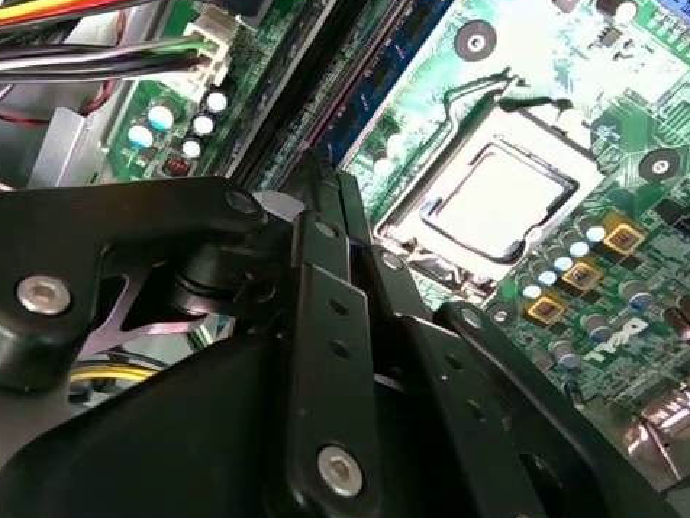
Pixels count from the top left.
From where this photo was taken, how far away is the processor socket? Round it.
About 18 centimetres
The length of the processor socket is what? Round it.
About 7 centimetres
